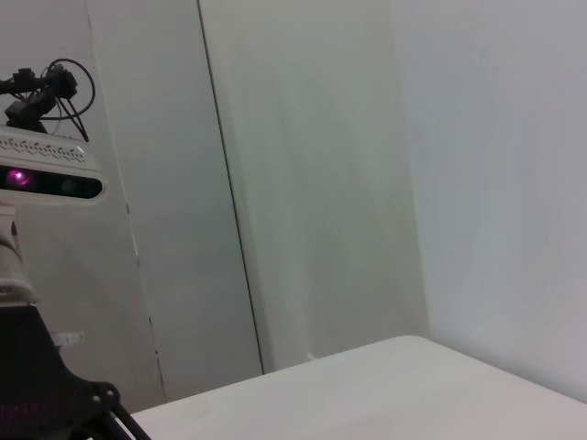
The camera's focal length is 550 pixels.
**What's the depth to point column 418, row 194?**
About 28.9 in.

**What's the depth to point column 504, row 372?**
About 25.6 in.

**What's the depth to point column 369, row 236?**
About 45.4 in.

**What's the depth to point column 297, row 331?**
About 64.2 in.

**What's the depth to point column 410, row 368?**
About 27.9 in.

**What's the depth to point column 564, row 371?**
About 22.3 in.

